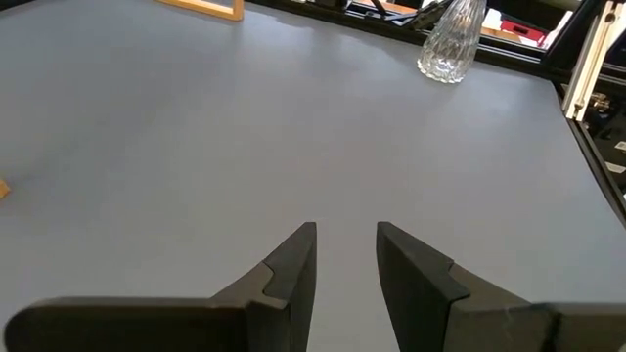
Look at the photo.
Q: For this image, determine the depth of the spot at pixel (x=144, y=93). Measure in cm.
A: about 31.6 cm
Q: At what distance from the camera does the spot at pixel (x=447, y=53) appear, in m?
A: about 0.403 m
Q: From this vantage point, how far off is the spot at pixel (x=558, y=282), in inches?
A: about 9.2 in
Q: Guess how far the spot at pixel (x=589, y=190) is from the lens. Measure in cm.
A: about 31.3 cm
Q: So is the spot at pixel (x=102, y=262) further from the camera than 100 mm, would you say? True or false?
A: true
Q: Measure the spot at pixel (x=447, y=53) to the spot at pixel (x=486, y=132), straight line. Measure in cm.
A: about 12.1 cm
